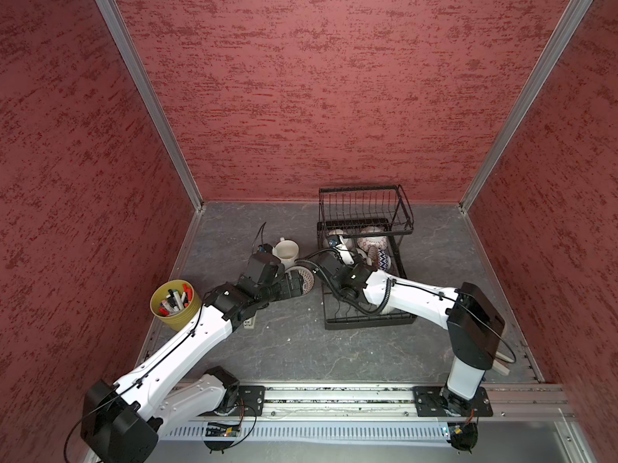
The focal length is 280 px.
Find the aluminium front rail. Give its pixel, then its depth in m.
(507, 402), 0.766 m
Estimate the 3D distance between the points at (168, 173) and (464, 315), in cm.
104.9
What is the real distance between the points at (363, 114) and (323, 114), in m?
0.135
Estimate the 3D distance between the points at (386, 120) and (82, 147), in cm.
86.5
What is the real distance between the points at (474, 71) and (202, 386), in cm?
111.6
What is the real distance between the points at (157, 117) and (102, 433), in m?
0.891
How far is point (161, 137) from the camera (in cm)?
99.4
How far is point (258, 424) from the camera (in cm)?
71.1
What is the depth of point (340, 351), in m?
0.840
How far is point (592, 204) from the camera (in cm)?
69.6
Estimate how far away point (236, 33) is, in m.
0.771
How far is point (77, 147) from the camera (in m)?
0.646
